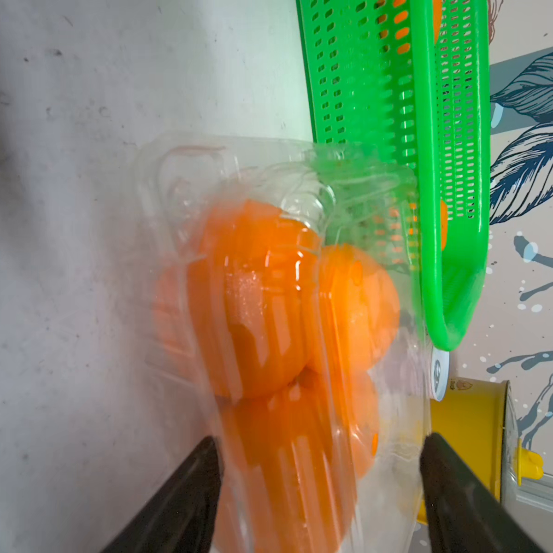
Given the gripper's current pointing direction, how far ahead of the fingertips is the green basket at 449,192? The fingertips would come level with the green basket at 449,192 after a forward move of 13.0in.
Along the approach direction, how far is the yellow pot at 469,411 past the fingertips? Counting only the direction the gripper points, the yellow pot at 469,411 is ahead of the jaw tips by 7.6in.
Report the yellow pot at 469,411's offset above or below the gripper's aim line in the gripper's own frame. The up/down move of the end effector in its own frame that lines it up with the yellow pot at 469,411 is 8.1in down.
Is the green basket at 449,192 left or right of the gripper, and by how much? Measured sideways from the fingers, the position of the green basket at 449,192 is 6.1in to the right.
